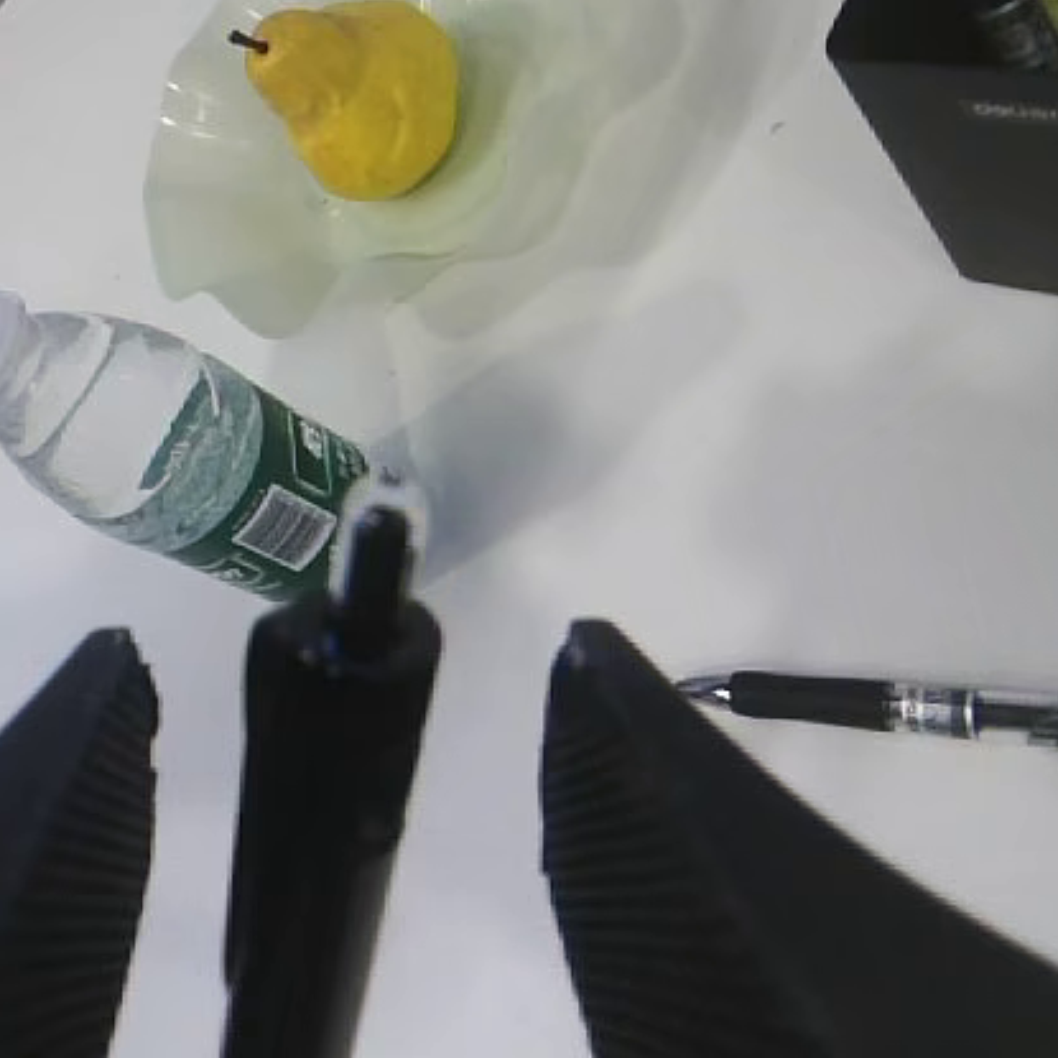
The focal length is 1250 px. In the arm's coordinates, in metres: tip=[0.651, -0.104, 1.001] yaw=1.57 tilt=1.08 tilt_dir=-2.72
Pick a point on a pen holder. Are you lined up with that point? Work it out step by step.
Pen holder: at (1033, 172)
Where the gripper would land if lowered vertically: (944, 895)
Error right in the picture ≈ 0.065 m
Error up in the picture ≈ 0.131 m
Picture right, in the arm's axes = (cos(yaw), sin(yaw)) = (cos(1.57), sin(1.57)) = (0.001, 1.000)
Picture up, in the arm's axes = (-sin(yaw), cos(yaw)) = (-1.000, 0.001)
Move = error right * picture right + error up * picture up = 0.065 * (0.001, 1.000) + 0.131 * (-1.000, 0.001) = (-0.131, 0.065) m
Goal = tip + move = (0.651, -0.104) + (-0.131, 0.065) = (0.520, -0.039) m
Distance to move = sqrt((-0.131)^2 + 0.065^2) = 0.146 m
Lined up (within 0.02 m)? 0.146 >= 0.02, so no
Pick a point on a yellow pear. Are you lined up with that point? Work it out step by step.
Yellow pear: at (358, 75)
Where the gripper would land if lowered vertically: (944, 895)
Error right in the picture ≈ -0.119 m
Error up in the picture ≈ 0.278 m
Picture right, in the arm's axes = (cos(yaw), sin(yaw)) = (cos(1.57), sin(1.57)) = (0.001, 1.000)
Picture up, in the arm's axes = (-sin(yaw), cos(yaw)) = (-1.000, 0.001)
Move = error right * picture right + error up * picture up = -0.119 * (0.001, 1.000) + 0.278 * (-1.000, 0.001) = (-0.278, -0.119) m
Goal = tip + move = (0.651, -0.104) + (-0.278, -0.119) = (0.373, -0.223) m
Distance to move = sqrt((-0.278)^2 + (-0.119)^2) = 0.302 m
Lined up (within 0.02 m)? 0.302 >= 0.02, so no
